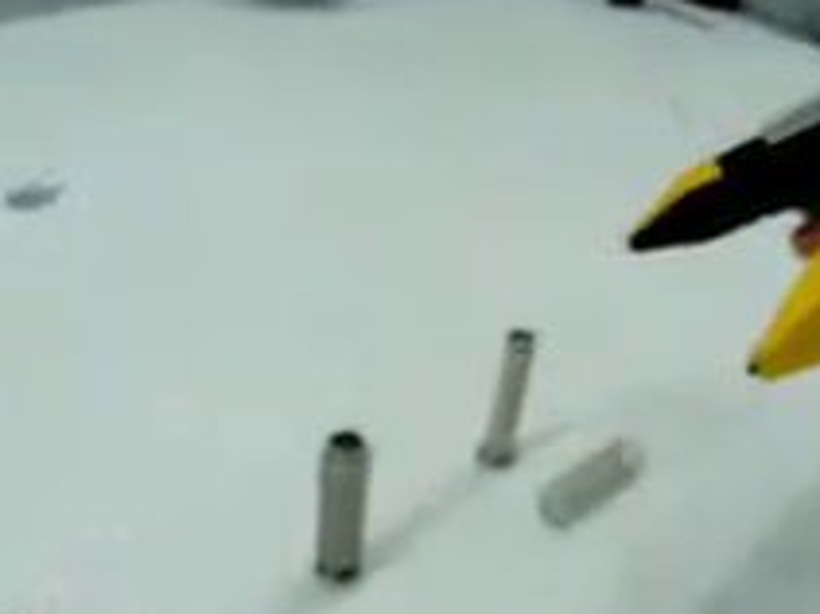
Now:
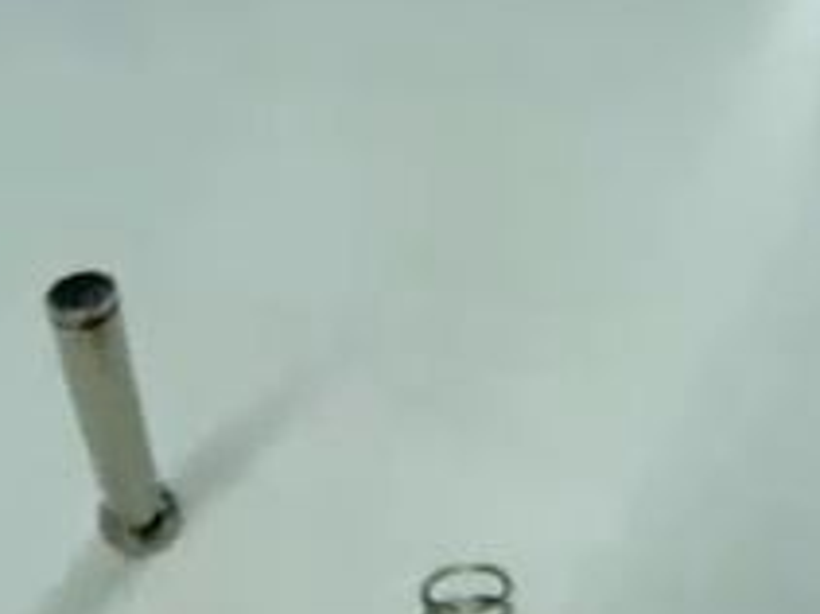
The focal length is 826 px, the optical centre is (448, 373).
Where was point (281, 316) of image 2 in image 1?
[567, 377]
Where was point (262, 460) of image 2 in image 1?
[559, 441]
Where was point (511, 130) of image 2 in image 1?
[701, 295]
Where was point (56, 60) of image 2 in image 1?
[400, 185]
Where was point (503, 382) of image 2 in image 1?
[681, 431]
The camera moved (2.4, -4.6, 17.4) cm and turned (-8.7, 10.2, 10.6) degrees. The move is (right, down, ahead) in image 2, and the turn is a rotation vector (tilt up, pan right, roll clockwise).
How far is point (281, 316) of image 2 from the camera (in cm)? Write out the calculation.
In image 1: (567, 377)
Lens distortion: small
Without the rotation = (567, 377) rotated by (8.7, -10.2, -10.6) degrees = (407, 243)
Disparity in x = 407 - 281 = 126 px
Pixels from centre = 407 - 448 = -41 px
Depth = (focal length * move right - pixels from centre * move ahead) / disparity = (826 * 2.4 - (-41) * 17.4) / 126 = (1982.4 - (-713.4)) / 126 = 2695.8 / 126 = 21.4 cm
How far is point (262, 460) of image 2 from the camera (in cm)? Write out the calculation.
In image 1: (559, 441)
Lens distortion: small
Without the rotation = (559, 441) rotated by (8.7, -10.2, -10.6) degrees = (411, 308)
Disparity in y = 308 - 460 = -152 px
Pixels from centre = 308 - 373 = -65 px
Depth = (focal length * move down - pixels from centre * move ahead) / disparity = (826 * (-4.6) - (-65) * 17.4) / (-152) = (-3799.6 - (-1131)) / (-152) = -2668.6 / (-152) = 17.6 cm
